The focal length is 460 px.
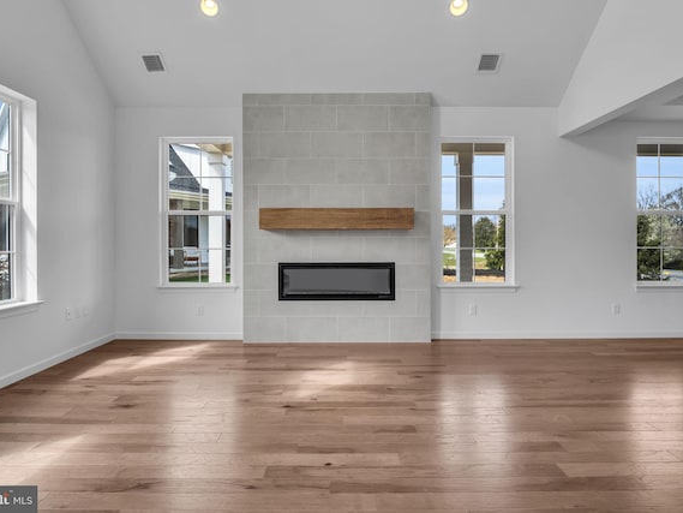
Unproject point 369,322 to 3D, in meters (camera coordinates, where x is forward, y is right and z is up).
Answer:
(5.14, 0.31, -0.74)

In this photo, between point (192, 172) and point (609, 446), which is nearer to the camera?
point (609, 446)

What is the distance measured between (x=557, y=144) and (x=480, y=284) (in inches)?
72.9

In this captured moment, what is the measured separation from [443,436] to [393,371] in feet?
4.52

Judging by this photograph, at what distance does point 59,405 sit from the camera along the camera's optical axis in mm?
3103

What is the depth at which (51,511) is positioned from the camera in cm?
184

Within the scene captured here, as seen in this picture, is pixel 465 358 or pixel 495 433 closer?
pixel 495 433

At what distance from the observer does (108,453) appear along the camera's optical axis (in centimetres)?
237

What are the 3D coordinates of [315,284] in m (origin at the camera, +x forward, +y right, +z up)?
(5.12, -0.30, -0.31)

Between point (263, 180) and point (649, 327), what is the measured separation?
4.80 m

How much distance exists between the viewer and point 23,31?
3.69 m

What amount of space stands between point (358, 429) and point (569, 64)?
4.46 metres

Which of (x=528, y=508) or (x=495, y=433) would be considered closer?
(x=528, y=508)

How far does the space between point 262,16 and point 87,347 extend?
3764 mm

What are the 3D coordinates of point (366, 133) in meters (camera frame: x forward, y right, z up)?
(5.13, 0.28, 1.37)

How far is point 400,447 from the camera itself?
2445 millimetres

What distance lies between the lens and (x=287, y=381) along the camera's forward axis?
12.1 feet

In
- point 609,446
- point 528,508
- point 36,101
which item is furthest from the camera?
point 36,101

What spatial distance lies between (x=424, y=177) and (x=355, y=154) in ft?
2.66

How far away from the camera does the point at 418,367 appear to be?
4126 mm

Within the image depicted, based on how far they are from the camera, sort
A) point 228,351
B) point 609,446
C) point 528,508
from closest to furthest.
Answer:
point 528,508, point 609,446, point 228,351

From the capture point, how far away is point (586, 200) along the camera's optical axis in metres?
5.37

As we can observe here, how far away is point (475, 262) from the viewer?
5.47 meters
